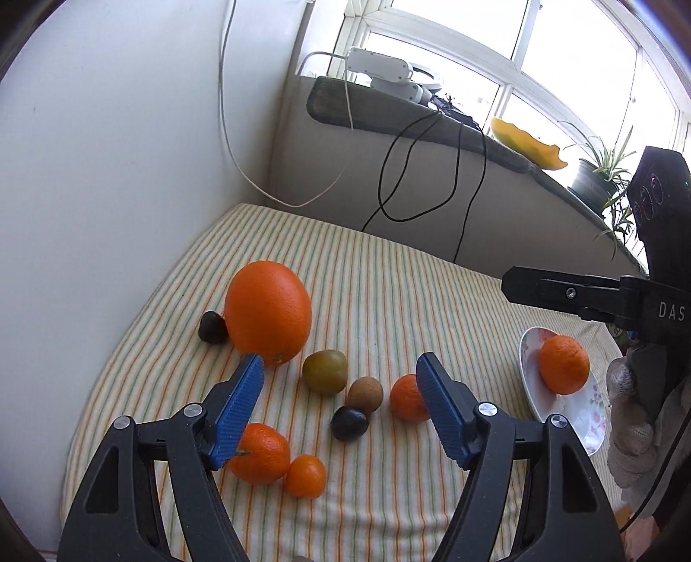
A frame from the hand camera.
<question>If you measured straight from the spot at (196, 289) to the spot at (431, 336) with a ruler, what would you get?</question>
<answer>around 229 millimetres</answer>
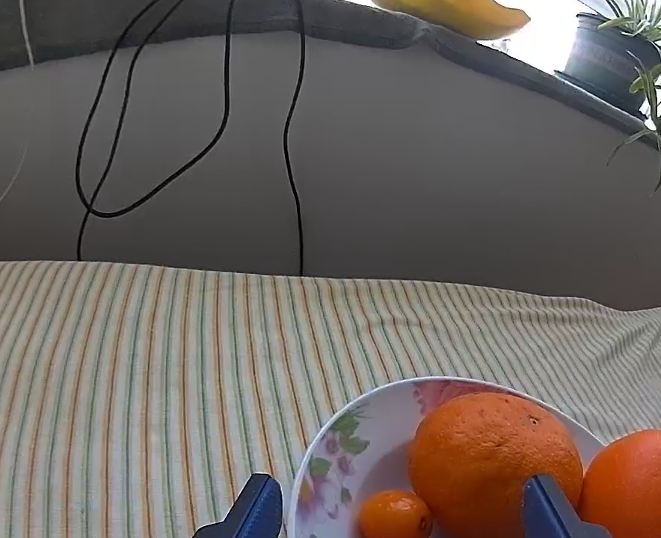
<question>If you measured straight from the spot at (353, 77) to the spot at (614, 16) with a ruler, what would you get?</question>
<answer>around 388 millimetres</answer>
